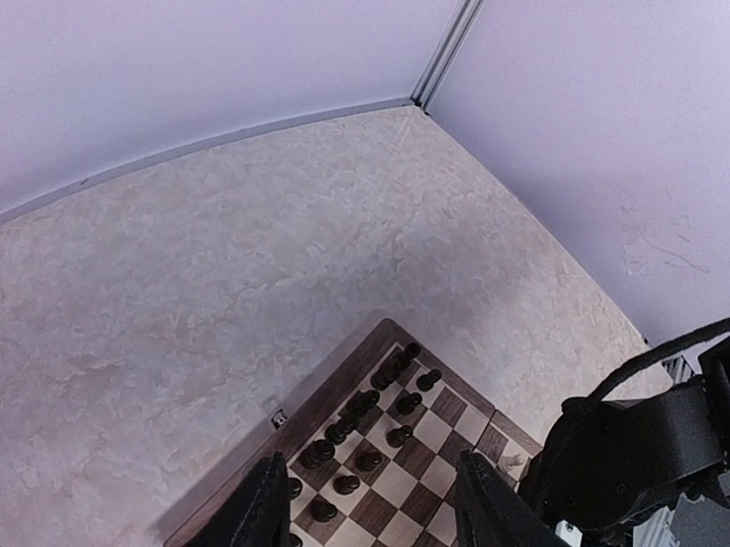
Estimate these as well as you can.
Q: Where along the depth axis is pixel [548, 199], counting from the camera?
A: around 69.1cm
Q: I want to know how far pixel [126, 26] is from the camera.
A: around 30.4cm
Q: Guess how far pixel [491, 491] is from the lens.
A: around 7.3cm
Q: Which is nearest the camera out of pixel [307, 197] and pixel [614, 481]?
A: pixel [614, 481]
